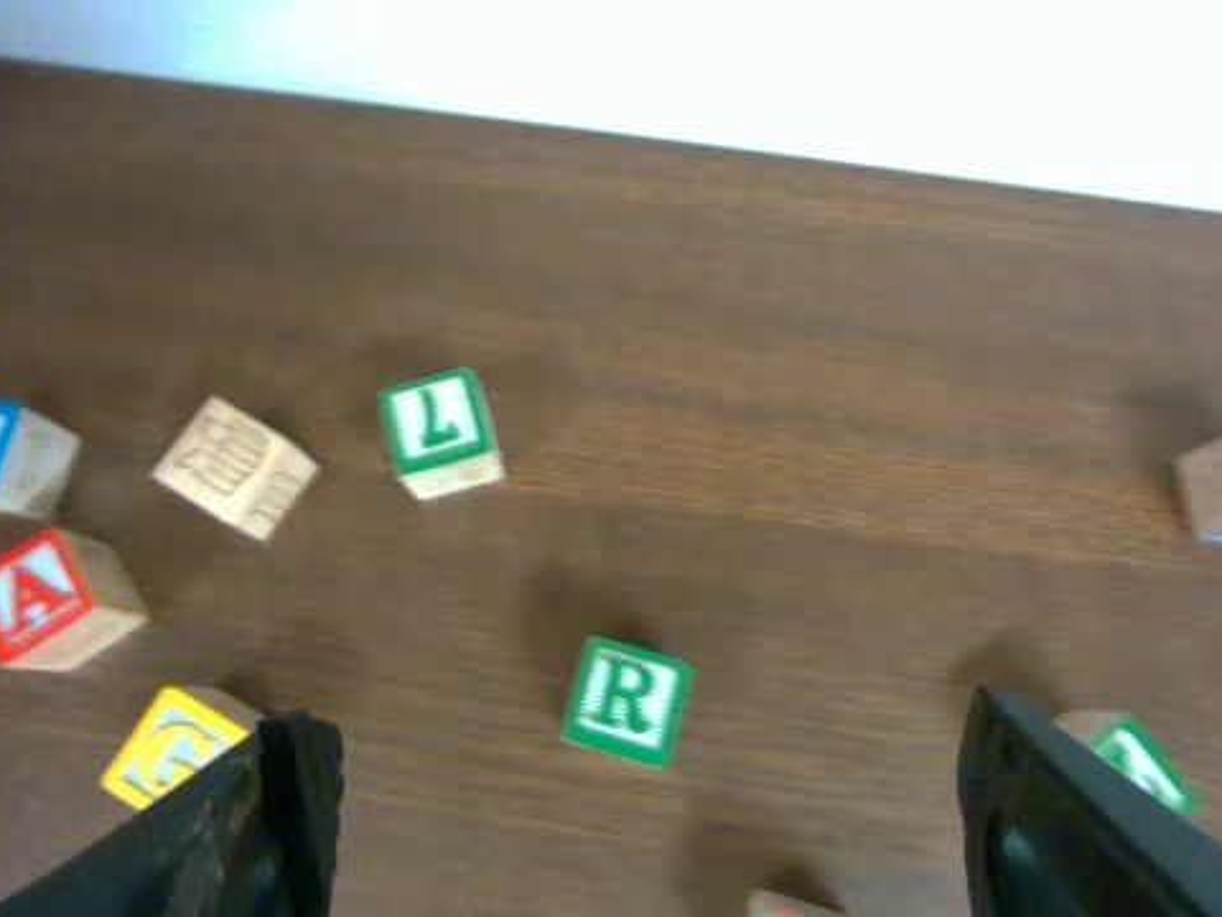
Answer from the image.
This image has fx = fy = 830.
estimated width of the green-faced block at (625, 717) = 3.2 cm
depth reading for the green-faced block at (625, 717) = 23.4 cm
